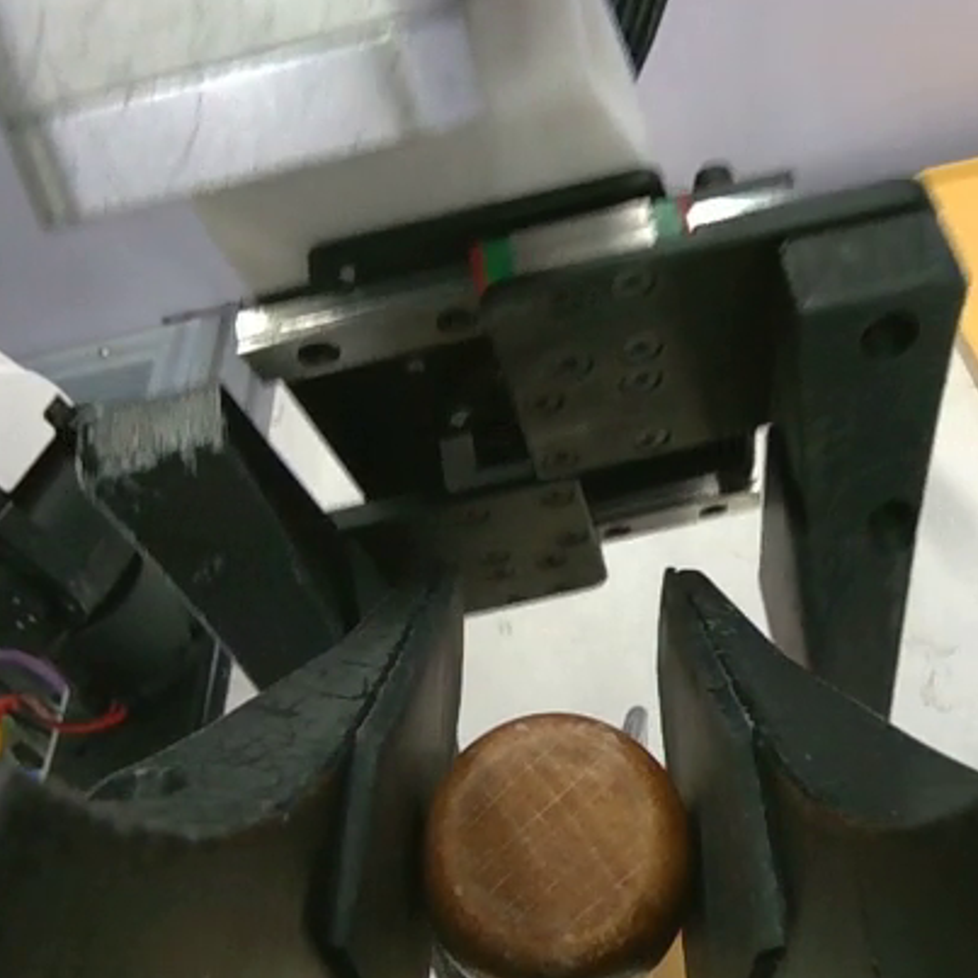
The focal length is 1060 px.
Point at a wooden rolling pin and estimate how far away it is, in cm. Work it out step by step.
Pixel: (556, 826)
Edge pixels: (425, 879), (687, 879)
Size in pixels = 687 - 425 = 262 px
Actual size ≈ 2.5 cm
Depth = focal length · actual size / size in pixels = 1060 · 2.5 / 262 = 10.1 cm
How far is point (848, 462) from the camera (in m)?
0.145
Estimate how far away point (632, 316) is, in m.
0.144
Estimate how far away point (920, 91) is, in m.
0.664
